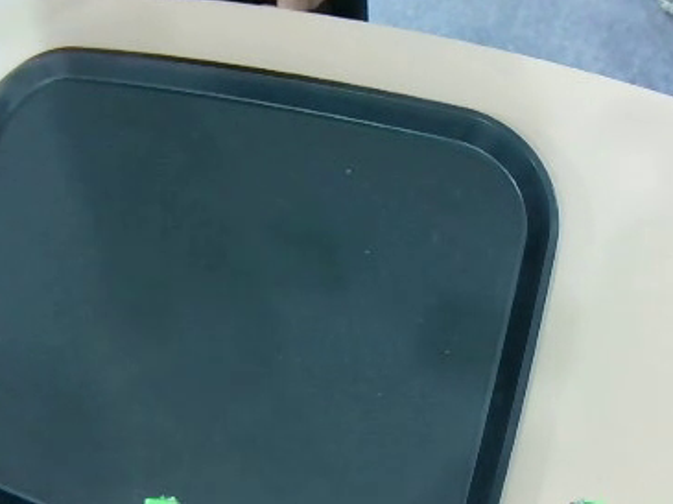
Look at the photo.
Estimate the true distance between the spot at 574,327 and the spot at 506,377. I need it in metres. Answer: 0.045 meters
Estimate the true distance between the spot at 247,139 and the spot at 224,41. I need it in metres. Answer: 0.070 meters
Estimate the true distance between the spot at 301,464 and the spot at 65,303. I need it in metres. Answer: 0.156 meters
